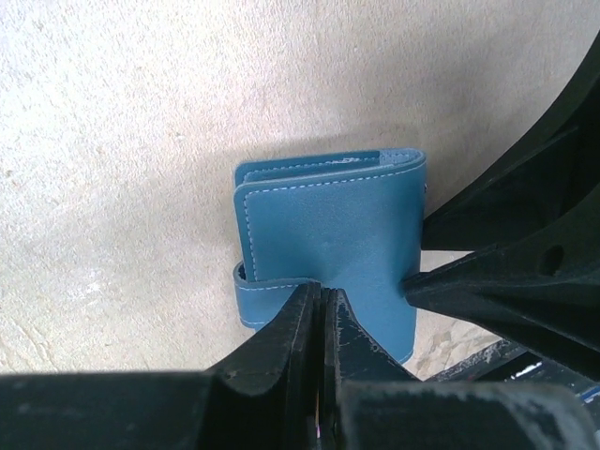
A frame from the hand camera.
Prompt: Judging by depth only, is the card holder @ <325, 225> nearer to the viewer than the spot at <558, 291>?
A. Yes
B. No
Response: B

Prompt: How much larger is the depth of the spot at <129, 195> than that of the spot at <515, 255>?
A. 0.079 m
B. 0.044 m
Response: B

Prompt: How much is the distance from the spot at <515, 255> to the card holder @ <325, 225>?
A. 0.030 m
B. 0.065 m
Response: B

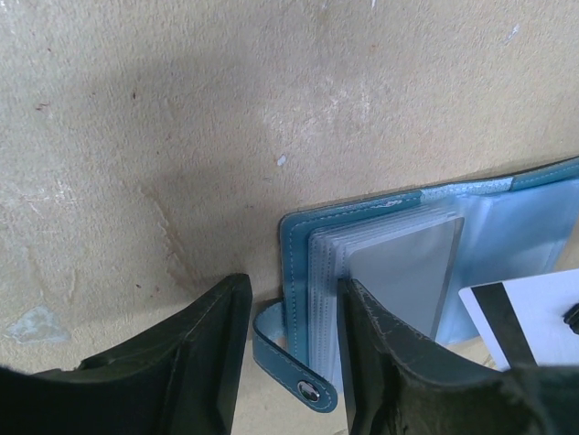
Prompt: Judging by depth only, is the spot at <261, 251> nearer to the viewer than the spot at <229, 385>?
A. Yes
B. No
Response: B

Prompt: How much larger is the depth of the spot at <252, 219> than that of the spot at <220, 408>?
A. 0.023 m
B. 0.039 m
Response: B

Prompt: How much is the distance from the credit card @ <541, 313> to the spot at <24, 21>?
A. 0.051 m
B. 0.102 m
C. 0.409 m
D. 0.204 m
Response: D

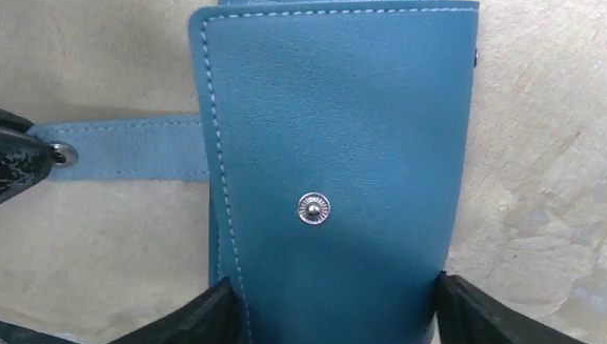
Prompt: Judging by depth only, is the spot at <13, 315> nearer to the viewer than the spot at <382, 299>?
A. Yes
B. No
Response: B

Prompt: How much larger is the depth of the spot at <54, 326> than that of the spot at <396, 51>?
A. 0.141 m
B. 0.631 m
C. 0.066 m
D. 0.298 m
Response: C

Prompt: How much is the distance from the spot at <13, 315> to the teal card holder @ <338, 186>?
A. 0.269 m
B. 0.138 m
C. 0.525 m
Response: B

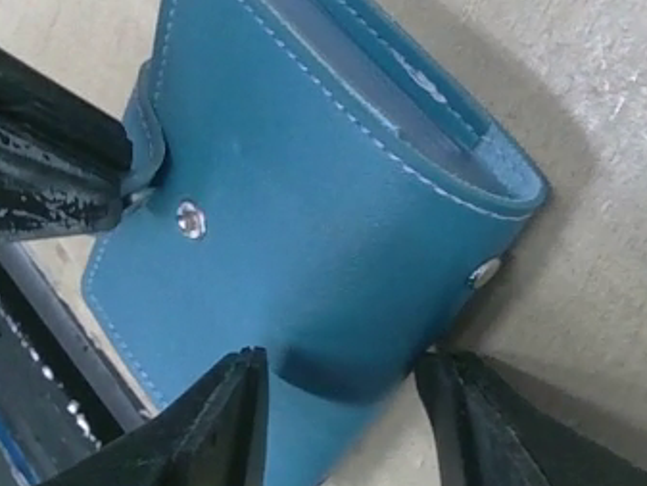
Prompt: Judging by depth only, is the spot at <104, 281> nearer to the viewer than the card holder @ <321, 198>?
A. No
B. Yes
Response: A

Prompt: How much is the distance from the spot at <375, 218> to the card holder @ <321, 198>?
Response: 0.011 m.

